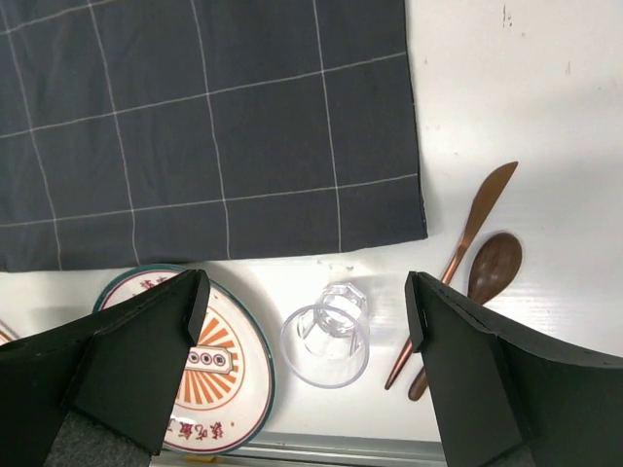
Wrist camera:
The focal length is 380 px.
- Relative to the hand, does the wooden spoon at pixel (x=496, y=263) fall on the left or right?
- right
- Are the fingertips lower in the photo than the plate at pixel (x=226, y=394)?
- no
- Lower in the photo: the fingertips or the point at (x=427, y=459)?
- the point at (x=427, y=459)
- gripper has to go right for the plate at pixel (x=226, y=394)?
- no
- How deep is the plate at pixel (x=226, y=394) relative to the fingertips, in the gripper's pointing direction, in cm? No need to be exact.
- 4 cm
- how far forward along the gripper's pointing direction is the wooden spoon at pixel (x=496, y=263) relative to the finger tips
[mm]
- 84 mm
